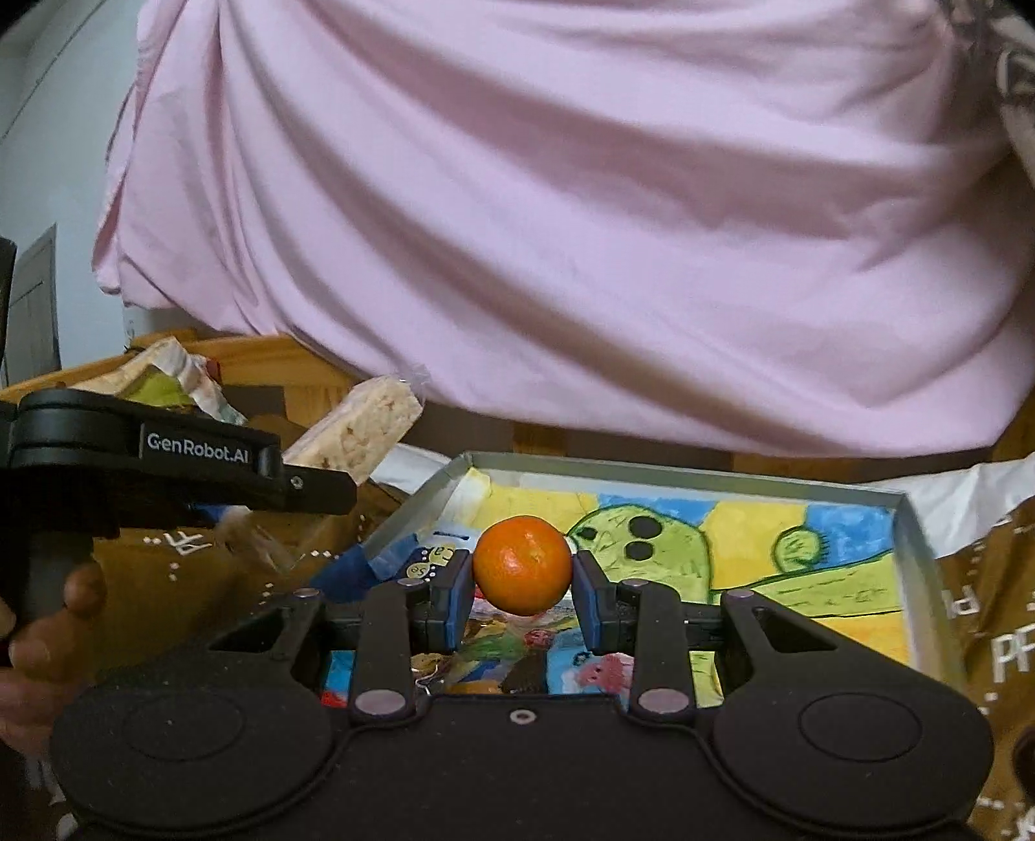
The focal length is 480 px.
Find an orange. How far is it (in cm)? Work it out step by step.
Location: (522, 559)
Edge pixels: (501, 521), (545, 610)
Span in pixels = √((545 − 501)² + (610 − 521)²) = 99 px
Physical span ≈ 2.9 cm
Depth = focal length × physical span ÷ span in pixels = 480 × 2.9 ÷ 99 = 14.1 cm
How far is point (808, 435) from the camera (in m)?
0.310
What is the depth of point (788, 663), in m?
0.060
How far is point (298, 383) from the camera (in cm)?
46.8
